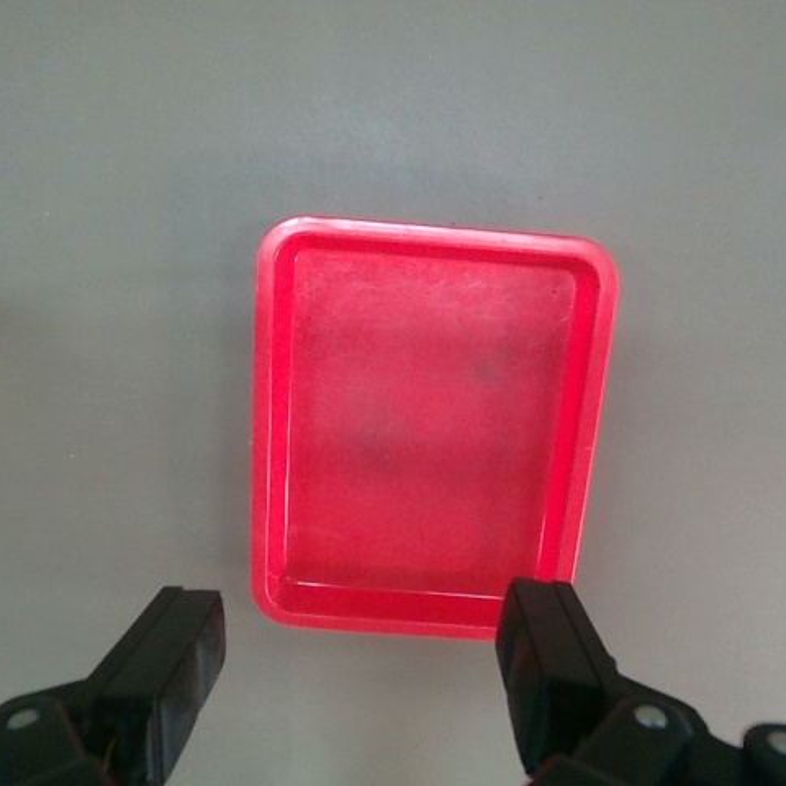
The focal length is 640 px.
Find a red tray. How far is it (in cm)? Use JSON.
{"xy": [429, 359], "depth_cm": 50.4}
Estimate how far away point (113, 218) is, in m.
0.483
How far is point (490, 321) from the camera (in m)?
0.497
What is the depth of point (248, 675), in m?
0.577
